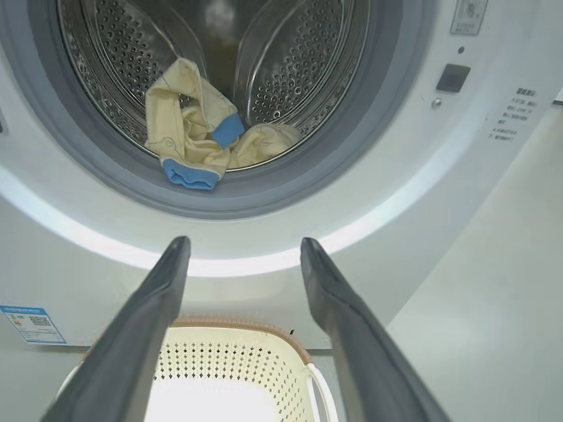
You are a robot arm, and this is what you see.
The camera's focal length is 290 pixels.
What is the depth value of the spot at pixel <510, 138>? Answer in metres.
0.289 m.
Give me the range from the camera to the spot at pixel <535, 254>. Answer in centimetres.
90.8 cm.
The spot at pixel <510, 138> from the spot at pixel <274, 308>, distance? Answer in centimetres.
33.2 cm.
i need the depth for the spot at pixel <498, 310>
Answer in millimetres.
720 mm.
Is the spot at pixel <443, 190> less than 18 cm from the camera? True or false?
False.
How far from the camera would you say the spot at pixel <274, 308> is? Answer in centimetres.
42.1 cm.
